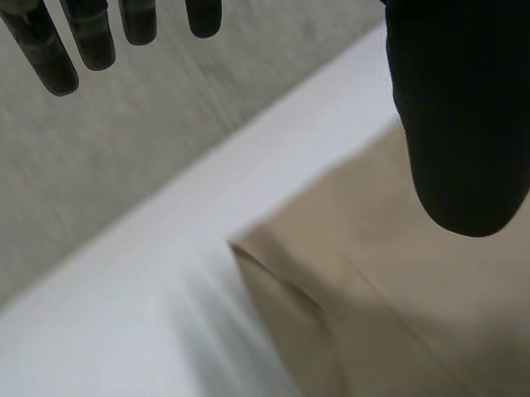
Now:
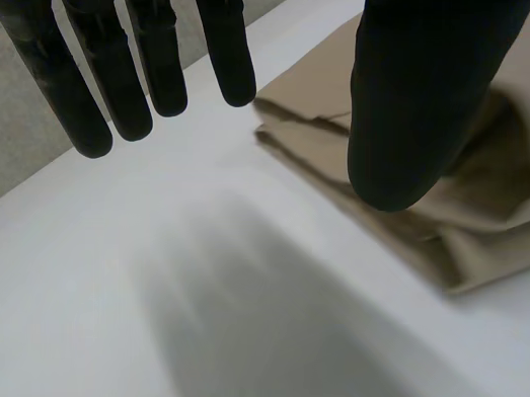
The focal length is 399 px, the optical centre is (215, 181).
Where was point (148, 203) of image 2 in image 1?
[161, 334]
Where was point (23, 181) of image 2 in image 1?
[36, 282]
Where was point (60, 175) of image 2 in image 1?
[72, 279]
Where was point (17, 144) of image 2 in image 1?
[30, 243]
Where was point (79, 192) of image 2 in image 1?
[89, 306]
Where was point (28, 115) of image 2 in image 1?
[42, 213]
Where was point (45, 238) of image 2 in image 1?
[47, 368]
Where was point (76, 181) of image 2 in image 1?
[87, 290]
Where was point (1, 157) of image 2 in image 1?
[13, 257]
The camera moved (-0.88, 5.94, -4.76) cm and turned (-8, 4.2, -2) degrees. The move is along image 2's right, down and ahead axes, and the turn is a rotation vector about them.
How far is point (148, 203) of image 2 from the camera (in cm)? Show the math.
Same point in image 1: (161, 334)
Lens distortion: small
Without the rotation = (161, 334) rotated by (8, -4.2, 2) degrees = (130, 272)
Shift in y = 272 - 203 = 69 px
Pixels from centre = 272 - 181 = 91 px
Depth = (focal length * move down - pixels from centre * move ahead) / shift = (399 * 5.94 - 91 * (-4.76)) / 69 = (2370.06 - (-433.16)) / 69 = 2803.22 / 69 = 40.6 cm
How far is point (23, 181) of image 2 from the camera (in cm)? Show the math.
Same point in image 1: (36, 282)
Lens distortion: small
Without the rotation = (36, 282) rotated by (8, -4.2, 2) degrees = (2, 220)
Shift in y = 220 - 181 = 39 px
Pixels from centre = 220 - 181 = 39 px
Depth = (focal length * move down - pixels from centre * move ahead) / shift = (399 * 5.94 - 39 * (-4.76)) / 39 = (2370.06 - (-185.64)) / 39 = 2555.7 / 39 = 65.5 cm
